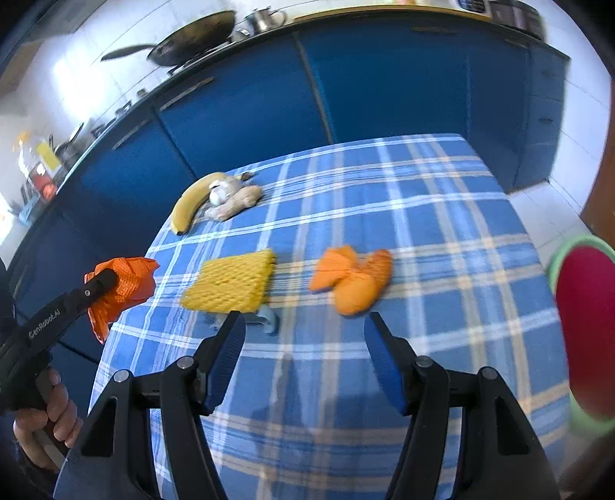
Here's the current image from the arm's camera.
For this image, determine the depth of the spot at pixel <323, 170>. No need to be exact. I'd say 321 mm.
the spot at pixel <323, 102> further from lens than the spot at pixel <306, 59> Yes
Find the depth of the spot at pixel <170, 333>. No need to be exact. Around 228 mm.
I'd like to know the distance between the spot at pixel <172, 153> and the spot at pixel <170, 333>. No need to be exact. About 498 mm.
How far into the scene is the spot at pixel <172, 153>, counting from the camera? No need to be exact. Close to 512 mm.
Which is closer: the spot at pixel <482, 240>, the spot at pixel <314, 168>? The closer one is the spot at pixel <482, 240>.
